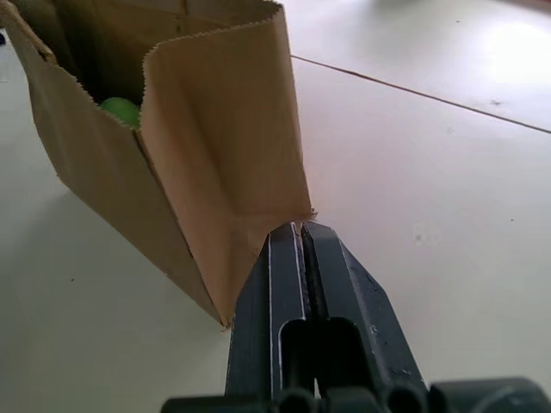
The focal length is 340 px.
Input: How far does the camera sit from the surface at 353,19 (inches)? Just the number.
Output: 15.7
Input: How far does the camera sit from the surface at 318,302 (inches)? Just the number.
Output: 2.5
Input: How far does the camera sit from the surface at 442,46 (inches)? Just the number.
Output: 13.9
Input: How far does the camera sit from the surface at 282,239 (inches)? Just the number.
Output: 3.1
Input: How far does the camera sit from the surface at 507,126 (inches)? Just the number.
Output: 11.1
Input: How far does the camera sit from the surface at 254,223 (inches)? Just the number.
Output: 7.2
